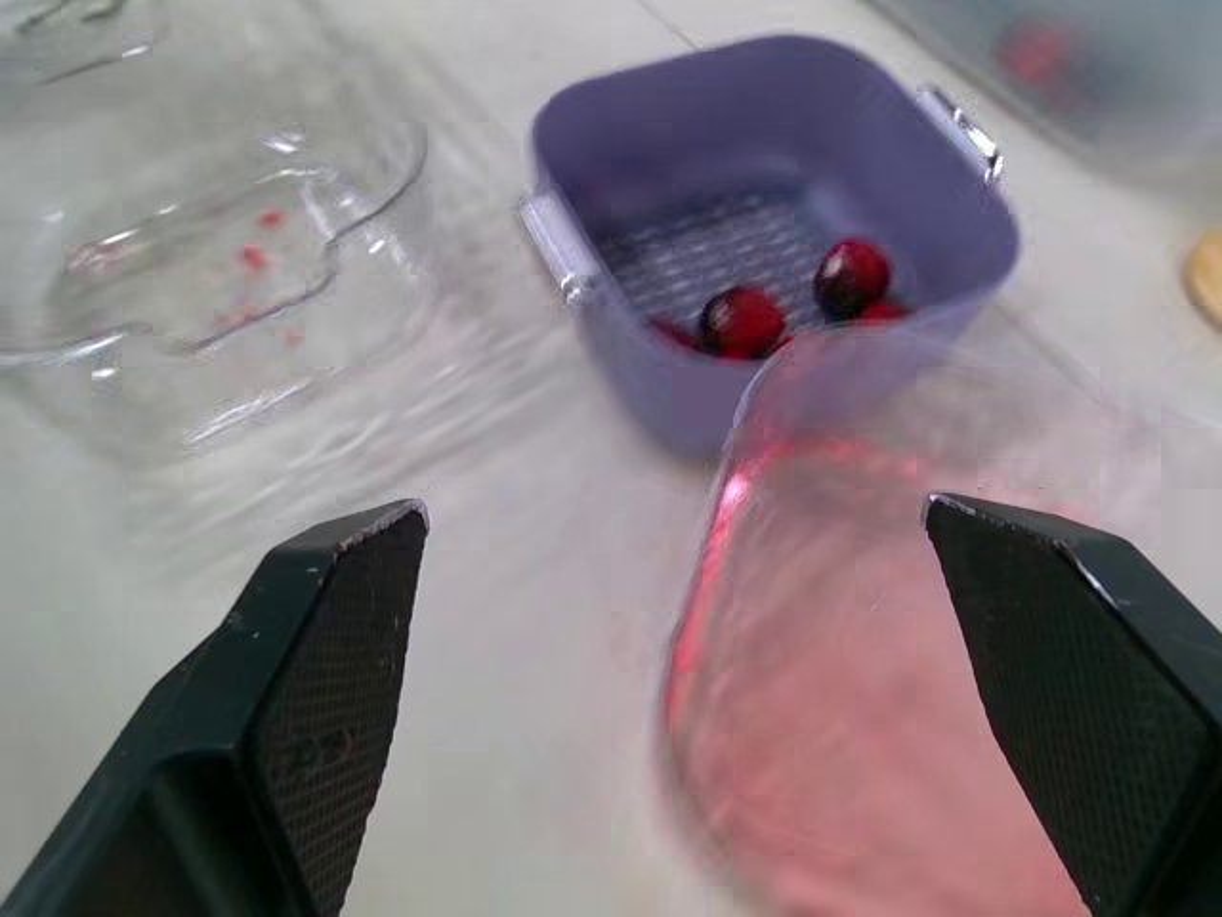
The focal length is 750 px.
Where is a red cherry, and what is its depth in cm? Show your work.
Position in the image: (854, 272)
Edges: (819, 303), (882, 253)
Apparent size = √((882 - 819)² + (303 - 253)²) = 80 px
Physical size ≈ 3.0 cm
Distance = focal length × physical size / apparent size = 750 × 3.0 / 80 = 28.1 cm
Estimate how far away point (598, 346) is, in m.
0.264
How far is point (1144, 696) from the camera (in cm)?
6.2
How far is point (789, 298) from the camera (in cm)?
30.8
